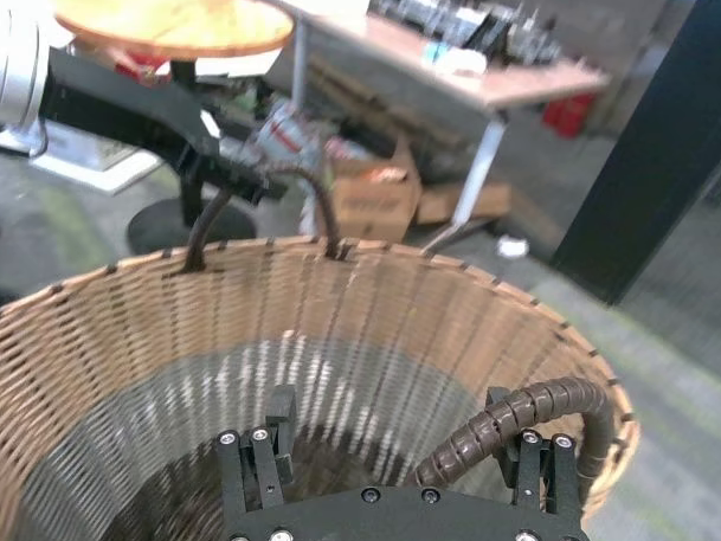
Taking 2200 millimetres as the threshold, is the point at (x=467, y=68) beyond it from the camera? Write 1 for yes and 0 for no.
0
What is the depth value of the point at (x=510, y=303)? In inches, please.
16.9 inches
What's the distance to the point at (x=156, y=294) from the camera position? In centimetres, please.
37.9 centimetres
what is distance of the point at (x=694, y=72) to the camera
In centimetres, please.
133.2 centimetres
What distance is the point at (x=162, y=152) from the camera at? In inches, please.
11.5 inches
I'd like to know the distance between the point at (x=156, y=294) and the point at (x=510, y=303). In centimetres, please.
30.8 centimetres
